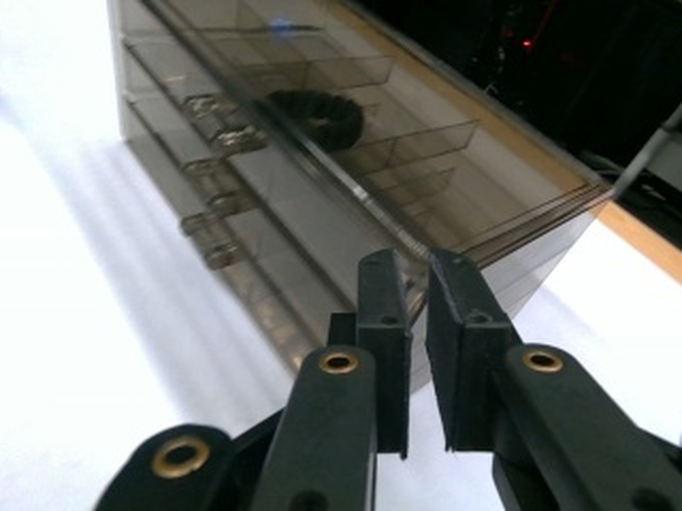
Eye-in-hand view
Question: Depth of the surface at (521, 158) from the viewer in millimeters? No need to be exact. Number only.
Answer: 230

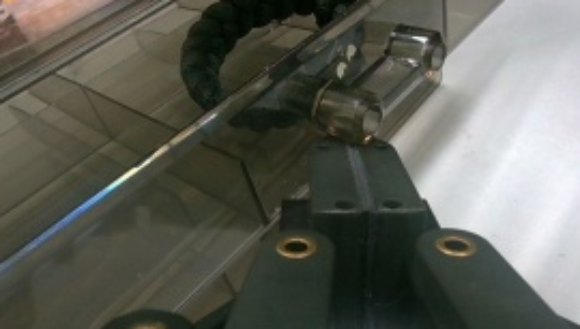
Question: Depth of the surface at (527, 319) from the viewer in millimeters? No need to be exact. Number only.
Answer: 58

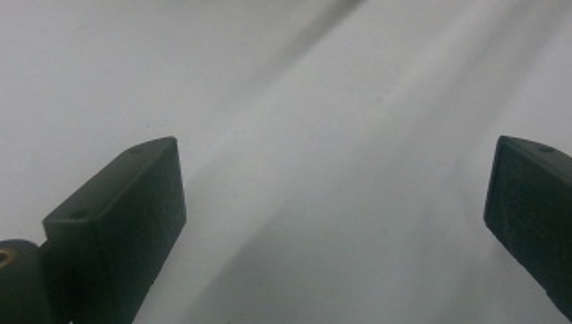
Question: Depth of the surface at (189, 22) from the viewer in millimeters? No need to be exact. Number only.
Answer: 174

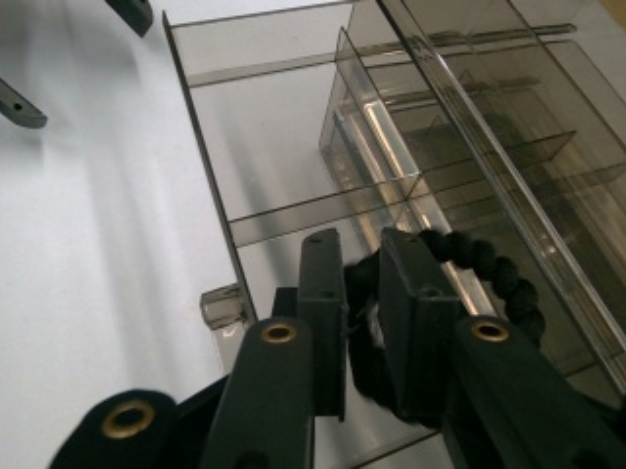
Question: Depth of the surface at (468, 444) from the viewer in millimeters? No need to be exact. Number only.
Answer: 66

